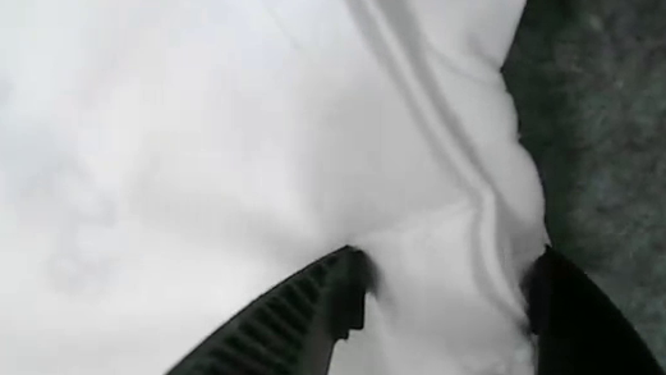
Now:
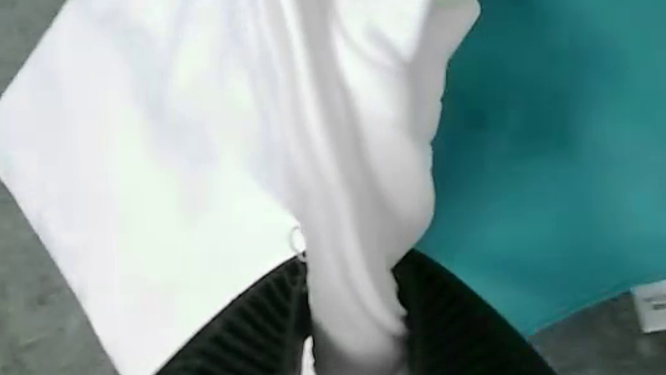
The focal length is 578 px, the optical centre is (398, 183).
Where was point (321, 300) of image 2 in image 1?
moved
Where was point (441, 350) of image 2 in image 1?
on the gripper
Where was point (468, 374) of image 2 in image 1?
on the gripper
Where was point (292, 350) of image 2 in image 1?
on the gripper
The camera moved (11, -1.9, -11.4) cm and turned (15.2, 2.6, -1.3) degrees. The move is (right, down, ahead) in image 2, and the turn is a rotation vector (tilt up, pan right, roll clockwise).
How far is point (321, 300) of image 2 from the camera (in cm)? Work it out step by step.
Same point in image 1: it moved, so can't triangulate
Estimated depth ≈ 11.7 cm
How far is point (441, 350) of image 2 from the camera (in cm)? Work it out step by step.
Same point in image 1: it moves with the camera, so can't triangulate
Estimated depth ≈ 9.8 cm
